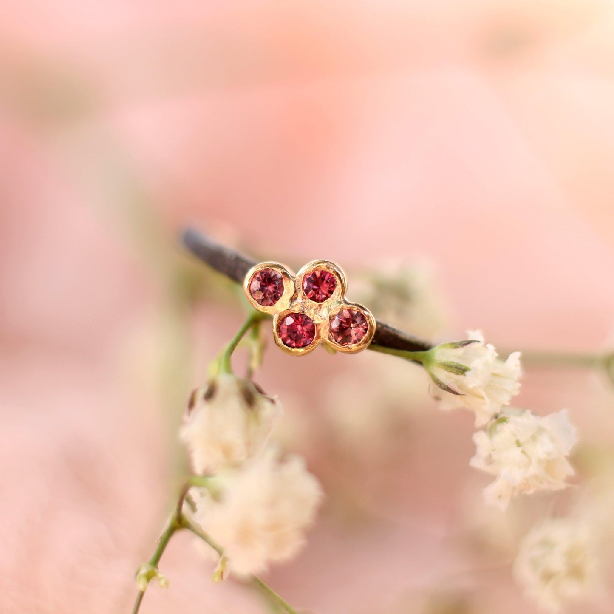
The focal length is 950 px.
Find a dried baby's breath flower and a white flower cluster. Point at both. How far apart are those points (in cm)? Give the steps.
Dried baby's breath flower: pixel (260, 511), depth ≈ 5.7 cm
White flower cluster: pixel (247, 477), depth ≈ 5.8 cm
Difference across the image ≈ 0.2 cm
Depth difference = 5.8 − 5.7 = 0.1 cm
Distance = √(difference across the image² + depth difference²) = √(0.2² + 0.1²) = 0.2 cm
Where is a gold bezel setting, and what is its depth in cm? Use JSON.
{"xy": [310, 307], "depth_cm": 6.1}
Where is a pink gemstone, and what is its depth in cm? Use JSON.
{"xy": [349, 326], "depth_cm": 6.0}
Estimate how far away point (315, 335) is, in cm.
6.1
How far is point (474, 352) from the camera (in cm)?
5.7
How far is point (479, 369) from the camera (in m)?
0.056
